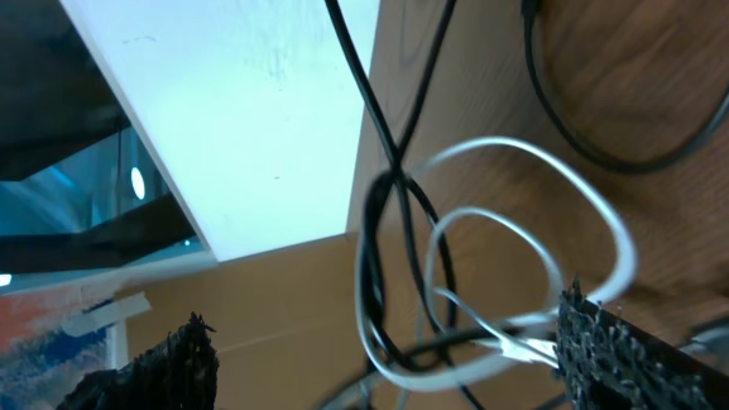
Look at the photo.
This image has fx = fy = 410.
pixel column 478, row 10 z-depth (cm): 32.8
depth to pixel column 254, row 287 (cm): 106.1
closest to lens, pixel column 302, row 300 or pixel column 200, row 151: pixel column 200, row 151
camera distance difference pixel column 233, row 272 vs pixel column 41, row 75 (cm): 23.1
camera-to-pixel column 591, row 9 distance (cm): 22.5
